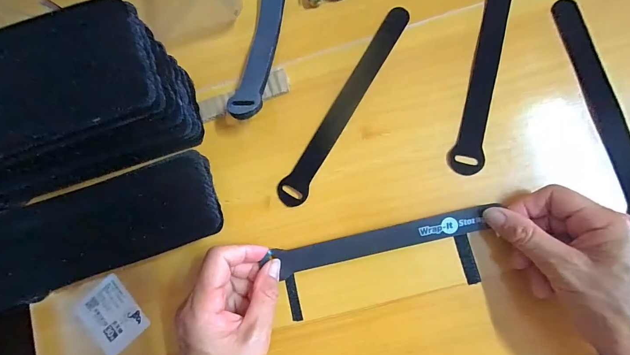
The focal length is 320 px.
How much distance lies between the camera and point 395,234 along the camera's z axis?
267 mm

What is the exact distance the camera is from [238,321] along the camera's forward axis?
230 mm

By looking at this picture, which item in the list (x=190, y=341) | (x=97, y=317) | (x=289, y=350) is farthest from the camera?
(x=97, y=317)

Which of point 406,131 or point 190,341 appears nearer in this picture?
point 190,341

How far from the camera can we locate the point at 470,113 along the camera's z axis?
0.279 meters

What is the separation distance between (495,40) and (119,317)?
41.1 cm

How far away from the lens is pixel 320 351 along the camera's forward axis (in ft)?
0.874

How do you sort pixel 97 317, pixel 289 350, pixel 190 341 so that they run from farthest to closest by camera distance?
1. pixel 97 317
2. pixel 289 350
3. pixel 190 341

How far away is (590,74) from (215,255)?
0.333 meters

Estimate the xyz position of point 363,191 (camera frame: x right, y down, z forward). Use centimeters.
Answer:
(4.1, 1.2, 27.4)

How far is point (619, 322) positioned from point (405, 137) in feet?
0.588

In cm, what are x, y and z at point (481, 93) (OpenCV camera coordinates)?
(14.2, -7.2, 27.9)

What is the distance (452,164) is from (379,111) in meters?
0.077

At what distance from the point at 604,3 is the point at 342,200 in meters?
0.270

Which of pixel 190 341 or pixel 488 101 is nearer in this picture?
pixel 190 341

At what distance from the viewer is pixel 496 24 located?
0.284 meters

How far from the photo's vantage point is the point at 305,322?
270 millimetres

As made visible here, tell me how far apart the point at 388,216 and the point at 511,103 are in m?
0.141

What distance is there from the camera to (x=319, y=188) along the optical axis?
27.9 cm

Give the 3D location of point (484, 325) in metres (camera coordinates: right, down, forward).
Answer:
(0.134, 0.117, 0.256)

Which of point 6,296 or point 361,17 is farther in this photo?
point 6,296

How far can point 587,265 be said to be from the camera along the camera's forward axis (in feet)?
0.675

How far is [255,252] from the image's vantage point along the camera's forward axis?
0.845 feet
